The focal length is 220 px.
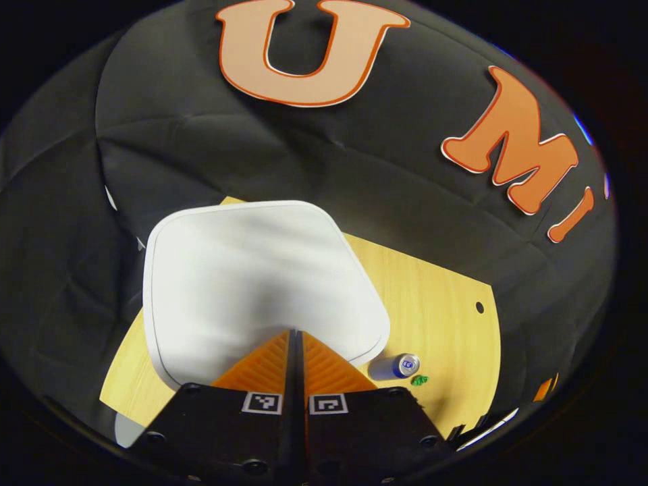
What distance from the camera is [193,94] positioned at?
27.3 centimetres

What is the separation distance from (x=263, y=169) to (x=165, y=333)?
0.424m

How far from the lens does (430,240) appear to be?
577mm

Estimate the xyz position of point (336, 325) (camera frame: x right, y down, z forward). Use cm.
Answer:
(1.3, 8.5, 18.5)

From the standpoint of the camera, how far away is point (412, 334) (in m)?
0.511

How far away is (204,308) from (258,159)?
385 millimetres

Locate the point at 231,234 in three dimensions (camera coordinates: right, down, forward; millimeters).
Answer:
(-97, -10, 211)

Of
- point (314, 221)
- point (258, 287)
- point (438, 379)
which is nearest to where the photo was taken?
point (258, 287)

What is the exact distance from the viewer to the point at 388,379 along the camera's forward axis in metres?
0.349

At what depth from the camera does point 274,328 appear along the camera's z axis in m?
0.167

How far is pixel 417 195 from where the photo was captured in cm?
44.1

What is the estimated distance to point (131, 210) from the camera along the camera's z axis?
495mm

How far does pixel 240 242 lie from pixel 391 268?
1.725 ft

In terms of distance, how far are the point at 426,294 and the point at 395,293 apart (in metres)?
0.126

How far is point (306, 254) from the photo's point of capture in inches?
8.86

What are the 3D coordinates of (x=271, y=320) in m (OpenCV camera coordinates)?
(-0.043, 0.076, 0.171)

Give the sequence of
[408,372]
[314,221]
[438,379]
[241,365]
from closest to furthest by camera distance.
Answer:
[241,365]
[314,221]
[408,372]
[438,379]

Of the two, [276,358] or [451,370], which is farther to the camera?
[451,370]

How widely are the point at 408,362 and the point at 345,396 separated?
36.7cm

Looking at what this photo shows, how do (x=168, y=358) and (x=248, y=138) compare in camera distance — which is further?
(x=248, y=138)

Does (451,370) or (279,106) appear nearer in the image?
(279,106)

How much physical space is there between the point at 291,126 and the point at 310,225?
246 millimetres

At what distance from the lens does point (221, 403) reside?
0.054 m
